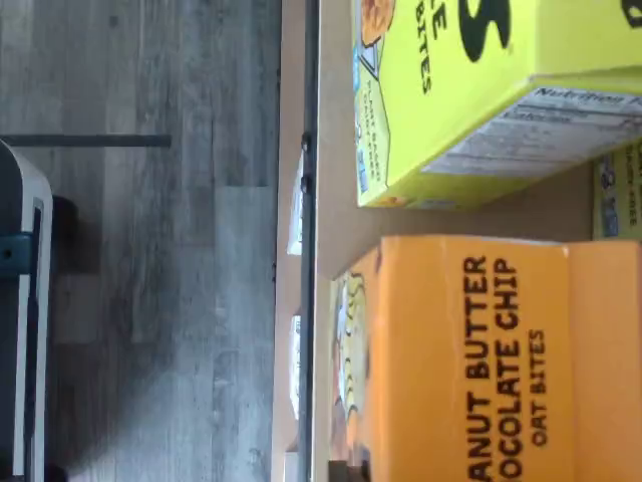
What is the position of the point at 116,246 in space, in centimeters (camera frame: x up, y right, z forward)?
(0.9, -33.5, 95.5)

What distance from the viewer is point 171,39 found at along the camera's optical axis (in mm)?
1005

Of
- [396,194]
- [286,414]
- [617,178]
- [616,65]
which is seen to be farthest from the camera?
[286,414]

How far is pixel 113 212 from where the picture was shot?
0.96m

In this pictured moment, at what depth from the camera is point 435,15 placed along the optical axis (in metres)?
0.16

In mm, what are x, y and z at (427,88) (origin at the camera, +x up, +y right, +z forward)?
(46, 28, 170)

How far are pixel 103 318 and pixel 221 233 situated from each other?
0.22m

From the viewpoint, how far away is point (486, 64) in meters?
0.14

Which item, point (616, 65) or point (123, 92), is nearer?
point (616, 65)

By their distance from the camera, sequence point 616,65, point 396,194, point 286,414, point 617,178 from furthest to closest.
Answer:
point 286,414
point 617,178
point 396,194
point 616,65

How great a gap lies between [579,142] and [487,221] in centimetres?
11.1

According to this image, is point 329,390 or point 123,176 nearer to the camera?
point 329,390

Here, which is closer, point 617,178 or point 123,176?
point 617,178

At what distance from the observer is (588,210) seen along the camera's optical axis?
27.2 cm

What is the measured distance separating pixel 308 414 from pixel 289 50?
0.78 meters

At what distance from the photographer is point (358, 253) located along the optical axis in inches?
10.26

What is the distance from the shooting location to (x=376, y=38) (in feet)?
0.71

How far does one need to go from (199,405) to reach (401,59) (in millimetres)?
837

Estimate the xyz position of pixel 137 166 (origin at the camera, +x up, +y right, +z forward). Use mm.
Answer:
(138, -308, 974)

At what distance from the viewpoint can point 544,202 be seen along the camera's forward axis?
0.886 feet

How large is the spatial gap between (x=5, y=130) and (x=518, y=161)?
38.61 inches

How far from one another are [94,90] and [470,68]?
0.96 meters

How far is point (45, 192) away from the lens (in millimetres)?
697
